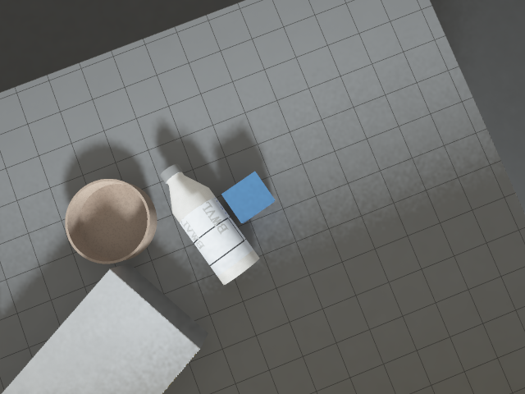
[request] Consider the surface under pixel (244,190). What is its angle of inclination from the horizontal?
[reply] around 0 degrees
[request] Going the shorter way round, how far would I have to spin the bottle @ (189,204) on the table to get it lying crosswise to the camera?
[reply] around 54 degrees
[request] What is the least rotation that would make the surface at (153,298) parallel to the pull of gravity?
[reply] around 0 degrees
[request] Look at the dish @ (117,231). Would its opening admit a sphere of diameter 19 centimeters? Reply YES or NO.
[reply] NO
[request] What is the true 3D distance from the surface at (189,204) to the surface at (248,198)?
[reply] around 8 centimeters
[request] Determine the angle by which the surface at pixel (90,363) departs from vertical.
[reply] around 90 degrees
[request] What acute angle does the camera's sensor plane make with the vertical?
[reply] around 86 degrees
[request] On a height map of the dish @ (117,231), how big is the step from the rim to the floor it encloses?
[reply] around 3 centimeters
